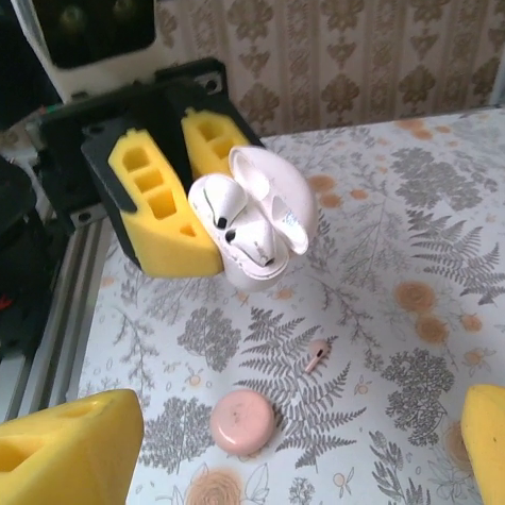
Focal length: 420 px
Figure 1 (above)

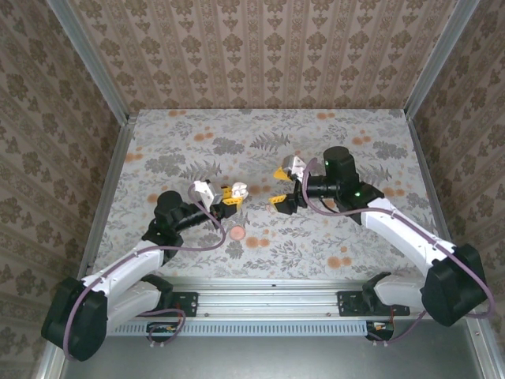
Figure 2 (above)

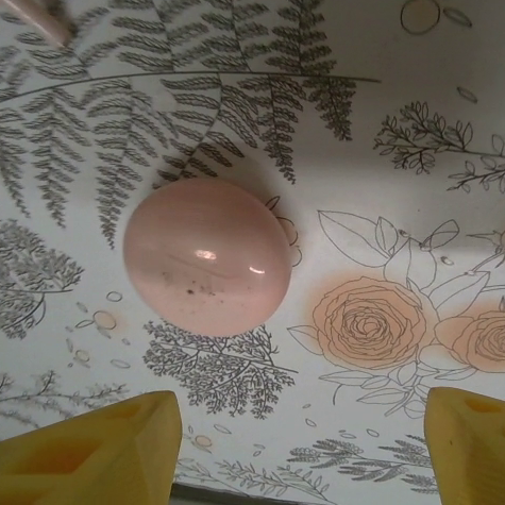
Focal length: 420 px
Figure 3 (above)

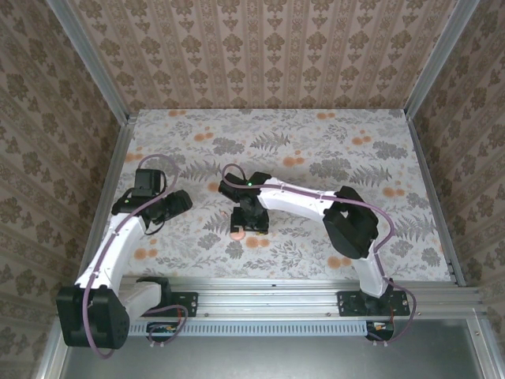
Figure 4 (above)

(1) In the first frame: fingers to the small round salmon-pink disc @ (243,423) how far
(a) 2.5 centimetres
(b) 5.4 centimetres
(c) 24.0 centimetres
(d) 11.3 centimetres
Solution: (c)
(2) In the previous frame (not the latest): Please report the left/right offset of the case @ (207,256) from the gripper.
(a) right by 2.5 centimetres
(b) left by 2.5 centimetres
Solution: (b)
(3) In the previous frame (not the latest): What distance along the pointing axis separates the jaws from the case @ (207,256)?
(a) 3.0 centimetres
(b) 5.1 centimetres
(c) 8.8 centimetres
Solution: (a)
